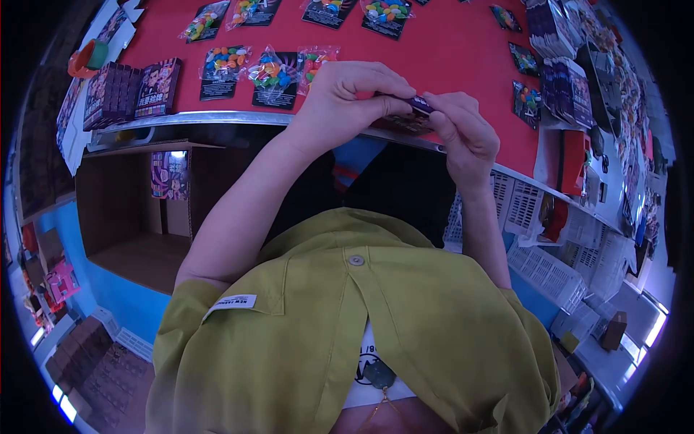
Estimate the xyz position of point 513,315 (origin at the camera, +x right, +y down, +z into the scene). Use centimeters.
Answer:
(16.0, 9.2, 14.7)

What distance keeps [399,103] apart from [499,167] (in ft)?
0.784

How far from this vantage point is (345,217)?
11.73 inches

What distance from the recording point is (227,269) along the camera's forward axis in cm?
20.7

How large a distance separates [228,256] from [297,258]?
0.081 metres

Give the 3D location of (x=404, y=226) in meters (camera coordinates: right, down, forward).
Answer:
(0.091, 0.014, 0.324)

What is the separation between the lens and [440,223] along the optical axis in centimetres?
47.5

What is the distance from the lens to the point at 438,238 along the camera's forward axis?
44.8 centimetres

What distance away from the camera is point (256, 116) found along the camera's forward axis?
25.7 cm

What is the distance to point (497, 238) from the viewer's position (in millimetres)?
247

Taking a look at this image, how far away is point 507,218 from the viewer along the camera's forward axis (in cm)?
83.8

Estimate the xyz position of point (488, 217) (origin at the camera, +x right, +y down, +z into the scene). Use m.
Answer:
(0.180, 0.000, 0.233)

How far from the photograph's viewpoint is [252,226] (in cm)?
21.6

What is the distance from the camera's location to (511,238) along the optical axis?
42.48 inches
